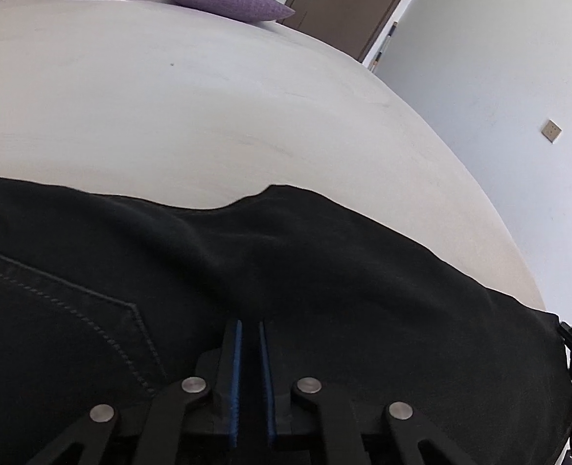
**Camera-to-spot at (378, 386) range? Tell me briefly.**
13.0 cm.

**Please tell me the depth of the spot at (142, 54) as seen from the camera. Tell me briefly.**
Around 30.5 cm.

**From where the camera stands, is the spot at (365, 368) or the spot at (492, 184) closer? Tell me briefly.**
the spot at (365, 368)

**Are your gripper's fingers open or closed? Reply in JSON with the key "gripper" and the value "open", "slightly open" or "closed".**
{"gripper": "slightly open"}

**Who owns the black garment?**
I can't tell from the photo.

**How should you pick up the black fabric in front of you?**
Pinch a raised fold of the fabric gently and lift it slowly so that it doesn't snag or slip.

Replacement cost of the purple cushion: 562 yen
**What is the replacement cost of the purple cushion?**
562 yen

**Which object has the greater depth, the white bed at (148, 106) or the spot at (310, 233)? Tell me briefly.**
That's the white bed at (148, 106).

